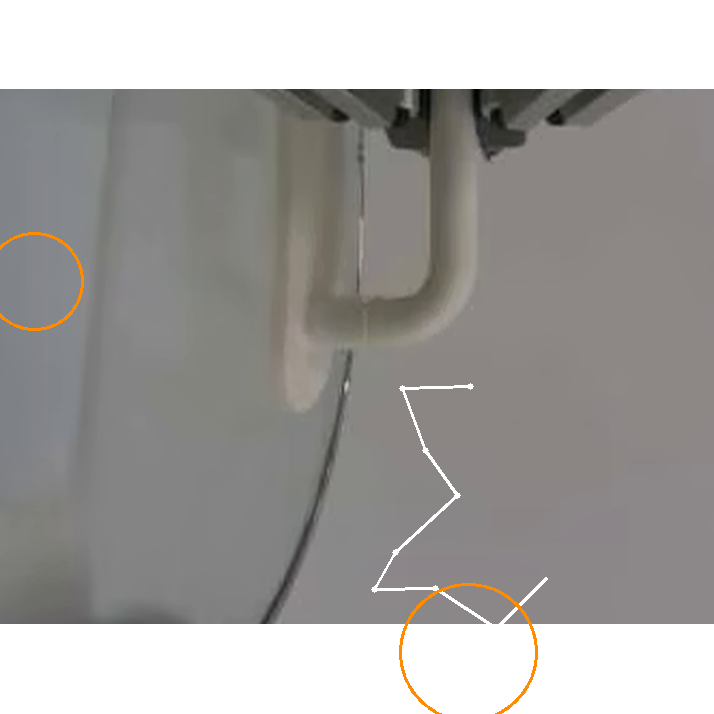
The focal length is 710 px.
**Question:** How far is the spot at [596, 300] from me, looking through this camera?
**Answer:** 53.6 centimetres

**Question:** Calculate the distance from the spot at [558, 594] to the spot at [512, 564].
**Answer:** 4.2 centimetres

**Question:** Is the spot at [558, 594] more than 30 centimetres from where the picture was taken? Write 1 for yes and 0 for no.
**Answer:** 1

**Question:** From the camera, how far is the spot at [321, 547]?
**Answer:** 58.2 centimetres

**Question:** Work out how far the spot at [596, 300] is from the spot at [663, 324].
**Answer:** 5.6 centimetres

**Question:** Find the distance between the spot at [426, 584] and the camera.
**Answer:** 56.3 centimetres

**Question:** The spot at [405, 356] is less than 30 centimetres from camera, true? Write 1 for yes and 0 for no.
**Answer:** 0

